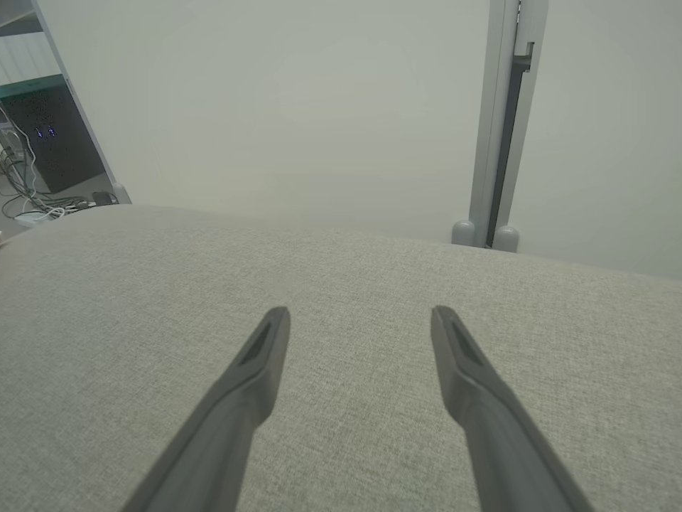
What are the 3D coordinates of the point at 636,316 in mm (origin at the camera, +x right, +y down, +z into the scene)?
(190, 38, 211)

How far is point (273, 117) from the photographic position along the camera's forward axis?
704 millimetres

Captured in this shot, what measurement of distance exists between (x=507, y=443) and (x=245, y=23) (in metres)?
0.746

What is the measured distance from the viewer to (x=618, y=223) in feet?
1.675

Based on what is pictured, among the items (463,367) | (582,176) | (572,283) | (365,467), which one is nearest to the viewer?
(463,367)

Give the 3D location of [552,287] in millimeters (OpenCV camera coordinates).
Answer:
(153, 23, 246)

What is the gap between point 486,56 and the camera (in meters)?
0.497

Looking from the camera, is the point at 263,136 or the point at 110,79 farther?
the point at 110,79

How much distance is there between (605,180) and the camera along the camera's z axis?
493 millimetres

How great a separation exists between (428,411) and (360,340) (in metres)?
0.061

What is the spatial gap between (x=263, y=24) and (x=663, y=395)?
0.715 m

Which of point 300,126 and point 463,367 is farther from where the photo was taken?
point 300,126

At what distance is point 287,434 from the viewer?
15.9cm

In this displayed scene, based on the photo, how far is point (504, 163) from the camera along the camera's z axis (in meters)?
0.563

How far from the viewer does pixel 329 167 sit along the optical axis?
70.1 cm

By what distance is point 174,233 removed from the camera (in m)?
0.395

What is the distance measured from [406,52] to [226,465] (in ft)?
1.973

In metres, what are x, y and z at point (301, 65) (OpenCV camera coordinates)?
(-0.068, -0.325, 0.627)

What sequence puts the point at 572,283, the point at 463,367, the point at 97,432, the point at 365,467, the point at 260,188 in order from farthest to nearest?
the point at 260,188, the point at 572,283, the point at 97,432, the point at 365,467, the point at 463,367

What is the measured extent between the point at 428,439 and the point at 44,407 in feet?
0.688

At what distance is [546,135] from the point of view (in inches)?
19.87

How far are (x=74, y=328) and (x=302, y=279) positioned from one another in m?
0.167

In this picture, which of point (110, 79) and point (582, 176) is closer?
point (582, 176)
